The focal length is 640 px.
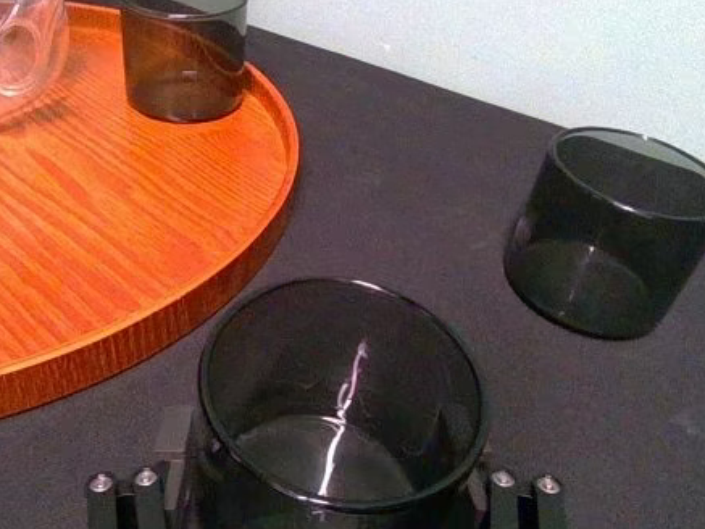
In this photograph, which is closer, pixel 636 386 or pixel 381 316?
pixel 381 316

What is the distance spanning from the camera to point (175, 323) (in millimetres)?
217

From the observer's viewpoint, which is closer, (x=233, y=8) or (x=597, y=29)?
(x=233, y=8)

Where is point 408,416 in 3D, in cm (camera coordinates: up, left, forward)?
(-4.3, -1.6, 18.3)

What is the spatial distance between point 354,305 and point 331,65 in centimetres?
29.9

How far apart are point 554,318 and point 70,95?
27.5cm

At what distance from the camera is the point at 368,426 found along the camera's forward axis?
19.0cm

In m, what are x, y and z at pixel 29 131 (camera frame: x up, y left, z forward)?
(0.067, 0.163, 0.305)

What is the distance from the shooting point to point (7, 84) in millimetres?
280

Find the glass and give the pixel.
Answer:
[344,389]

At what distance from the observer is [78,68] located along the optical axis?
0.37 metres

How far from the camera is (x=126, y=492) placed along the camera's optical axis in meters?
0.15

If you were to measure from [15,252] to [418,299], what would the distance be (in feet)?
0.53

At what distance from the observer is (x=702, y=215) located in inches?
9.90

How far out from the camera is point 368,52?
0.46 metres

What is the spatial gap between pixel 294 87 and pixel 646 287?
24.8 cm

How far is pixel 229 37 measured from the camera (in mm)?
318

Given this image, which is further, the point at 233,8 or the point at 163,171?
the point at 233,8
